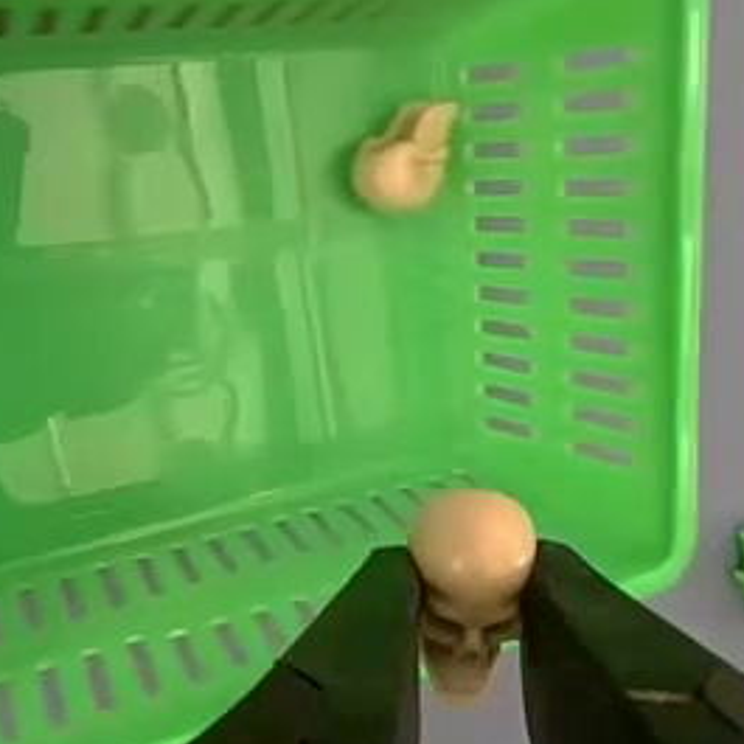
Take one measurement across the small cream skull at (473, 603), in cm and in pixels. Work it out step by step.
Physical span ≈ 2.4 cm
Edges: (473, 489), (473, 694)
Span in the image = 694 − 489 = 205 px
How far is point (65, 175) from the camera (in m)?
0.16
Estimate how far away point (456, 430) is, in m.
0.20
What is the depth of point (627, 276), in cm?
15.8
